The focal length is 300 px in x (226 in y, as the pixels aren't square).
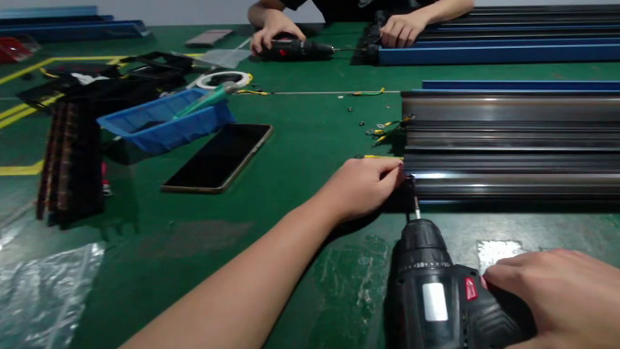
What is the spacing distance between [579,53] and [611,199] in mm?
495

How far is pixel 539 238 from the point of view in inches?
9.92

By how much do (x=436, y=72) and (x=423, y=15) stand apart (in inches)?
7.50

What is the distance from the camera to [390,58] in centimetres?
61.9

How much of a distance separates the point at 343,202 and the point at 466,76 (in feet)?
1.682

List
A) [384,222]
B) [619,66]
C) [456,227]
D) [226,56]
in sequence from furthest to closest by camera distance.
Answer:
[226,56] > [619,66] > [384,222] > [456,227]

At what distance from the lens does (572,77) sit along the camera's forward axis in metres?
0.489

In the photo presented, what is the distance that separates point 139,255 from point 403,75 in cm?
58.2

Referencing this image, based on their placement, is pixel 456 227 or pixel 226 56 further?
pixel 226 56

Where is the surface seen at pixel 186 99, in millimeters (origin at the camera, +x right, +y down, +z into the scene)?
(-187, -164, 565)

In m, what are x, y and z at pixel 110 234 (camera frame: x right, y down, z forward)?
(-0.197, 0.084, 0.405)

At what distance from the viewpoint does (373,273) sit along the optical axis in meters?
0.279

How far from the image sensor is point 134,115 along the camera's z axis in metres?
0.546

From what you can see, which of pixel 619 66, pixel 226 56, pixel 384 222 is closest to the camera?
pixel 384 222

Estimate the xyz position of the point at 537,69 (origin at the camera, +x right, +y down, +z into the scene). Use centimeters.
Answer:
(48.0, -30.5, 51.6)

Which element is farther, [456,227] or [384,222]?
[384,222]

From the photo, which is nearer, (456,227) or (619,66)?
(456,227)

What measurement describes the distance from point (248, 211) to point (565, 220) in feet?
1.175

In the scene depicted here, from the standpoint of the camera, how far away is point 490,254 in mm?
257

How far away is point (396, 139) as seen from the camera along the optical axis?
41.9cm

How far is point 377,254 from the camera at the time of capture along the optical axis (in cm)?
29.3

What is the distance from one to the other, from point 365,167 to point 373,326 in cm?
18.6

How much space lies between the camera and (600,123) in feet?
0.998
